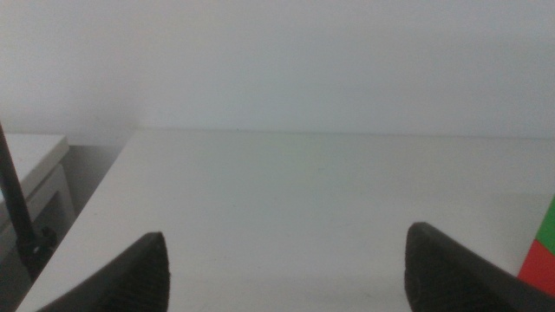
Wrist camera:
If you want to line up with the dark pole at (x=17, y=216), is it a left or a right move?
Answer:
left
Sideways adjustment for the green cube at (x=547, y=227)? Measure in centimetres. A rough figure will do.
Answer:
right 23 centimetres
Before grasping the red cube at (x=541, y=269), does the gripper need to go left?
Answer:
no
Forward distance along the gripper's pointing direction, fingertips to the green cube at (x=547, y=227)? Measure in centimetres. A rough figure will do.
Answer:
~19 centimetres
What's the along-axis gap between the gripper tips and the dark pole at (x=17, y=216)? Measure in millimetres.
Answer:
~260 millimetres
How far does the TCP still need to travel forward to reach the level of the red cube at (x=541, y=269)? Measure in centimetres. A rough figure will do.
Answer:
~19 centimetres
